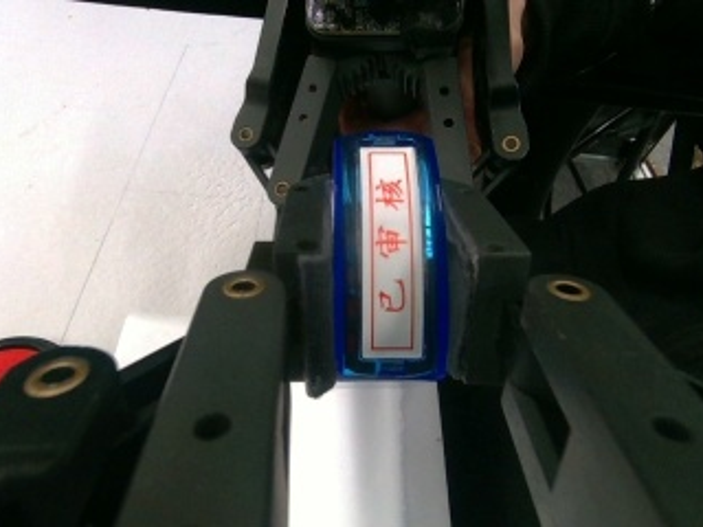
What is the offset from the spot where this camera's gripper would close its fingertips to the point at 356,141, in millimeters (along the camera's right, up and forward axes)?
(-2, 24, 4)

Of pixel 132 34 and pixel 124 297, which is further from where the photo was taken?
pixel 132 34

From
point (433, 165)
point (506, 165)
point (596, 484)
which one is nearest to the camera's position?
point (596, 484)

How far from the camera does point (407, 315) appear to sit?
0.10 m

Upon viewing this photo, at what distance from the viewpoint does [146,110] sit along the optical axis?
36.7 cm

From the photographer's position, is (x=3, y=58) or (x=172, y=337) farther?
(x=3, y=58)

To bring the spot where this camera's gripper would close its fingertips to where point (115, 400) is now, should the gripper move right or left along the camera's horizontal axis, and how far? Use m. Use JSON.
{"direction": "left", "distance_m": 0.035}

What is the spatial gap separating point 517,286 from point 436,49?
0.306 ft

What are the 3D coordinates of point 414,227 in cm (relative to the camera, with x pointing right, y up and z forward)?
(1.3, 0.8, 10.1)

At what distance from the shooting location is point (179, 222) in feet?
1.00

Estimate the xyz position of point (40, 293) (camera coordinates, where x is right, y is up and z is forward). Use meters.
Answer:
(-0.174, -0.017, 0.263)

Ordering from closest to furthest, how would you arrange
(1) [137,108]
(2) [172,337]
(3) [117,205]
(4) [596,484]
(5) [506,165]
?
(4) [596,484], (5) [506,165], (2) [172,337], (3) [117,205], (1) [137,108]

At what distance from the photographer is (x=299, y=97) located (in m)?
0.15

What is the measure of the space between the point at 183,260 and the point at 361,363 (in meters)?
0.21

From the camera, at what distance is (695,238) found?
1.020 ft

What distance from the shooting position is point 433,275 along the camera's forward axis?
100 millimetres

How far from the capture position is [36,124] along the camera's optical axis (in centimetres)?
34.6

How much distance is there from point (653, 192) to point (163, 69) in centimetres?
40.0

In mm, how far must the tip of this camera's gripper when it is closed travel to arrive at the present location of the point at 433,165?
23

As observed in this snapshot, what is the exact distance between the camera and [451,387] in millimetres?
256

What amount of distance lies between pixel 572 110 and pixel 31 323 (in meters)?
0.39

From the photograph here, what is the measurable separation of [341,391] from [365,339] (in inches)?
6.15

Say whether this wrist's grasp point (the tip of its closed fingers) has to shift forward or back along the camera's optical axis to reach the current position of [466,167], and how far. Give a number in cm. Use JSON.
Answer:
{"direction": "forward", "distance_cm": 3.8}

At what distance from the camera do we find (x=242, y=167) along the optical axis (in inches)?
13.40

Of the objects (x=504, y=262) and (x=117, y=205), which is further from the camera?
(x=117, y=205)

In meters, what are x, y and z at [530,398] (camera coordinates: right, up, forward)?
(0.031, -0.023, 0.081)
